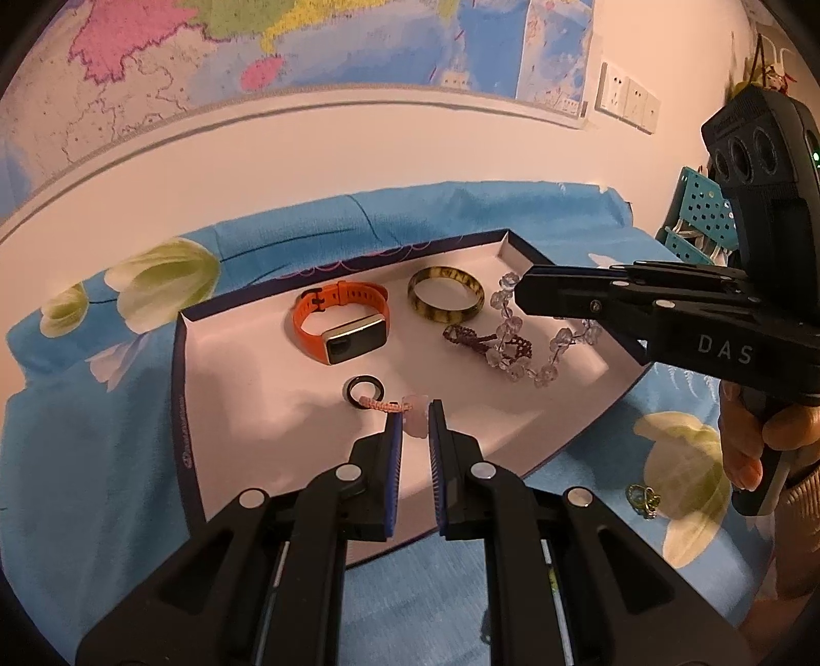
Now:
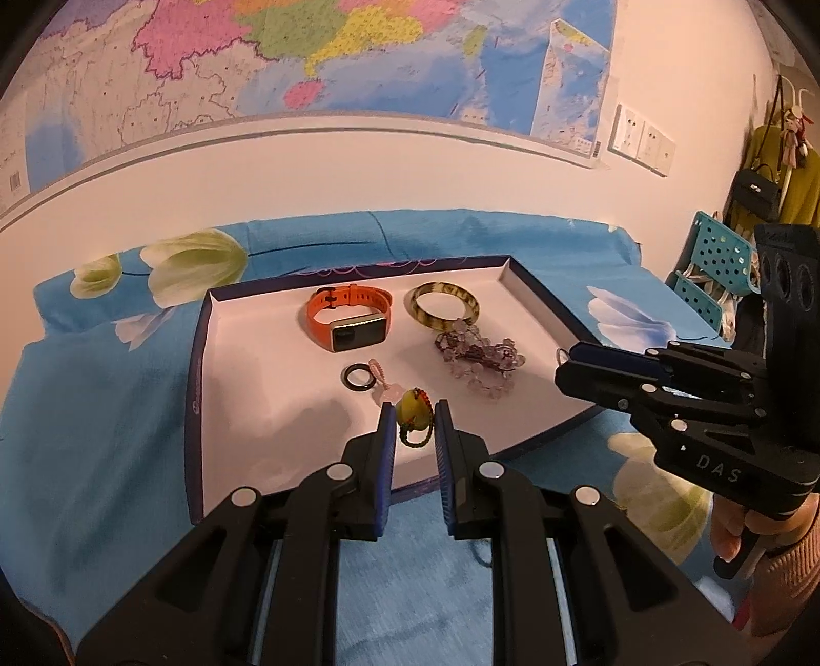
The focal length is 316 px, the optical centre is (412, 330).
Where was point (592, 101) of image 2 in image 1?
[576, 60]
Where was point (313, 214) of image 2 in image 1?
[287, 205]
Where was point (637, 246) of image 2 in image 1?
[627, 205]
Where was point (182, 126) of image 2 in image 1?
[129, 130]
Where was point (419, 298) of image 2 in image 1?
[416, 288]
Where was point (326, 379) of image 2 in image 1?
[326, 396]
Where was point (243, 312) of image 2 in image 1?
[221, 329]
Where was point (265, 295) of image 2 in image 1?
[243, 307]
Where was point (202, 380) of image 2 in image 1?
[187, 418]
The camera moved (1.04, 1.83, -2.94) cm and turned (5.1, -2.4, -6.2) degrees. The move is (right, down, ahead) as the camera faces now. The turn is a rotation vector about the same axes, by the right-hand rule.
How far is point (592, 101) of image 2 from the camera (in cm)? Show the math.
In image 1: (576, 60)
Lens distortion: too large to triangulate
Depth by eye ≈ 31.1 cm
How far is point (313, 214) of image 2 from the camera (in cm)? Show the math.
In image 1: (287, 205)
Lens distortion: too large to triangulate
Depth by eye ≈ 30.9 cm
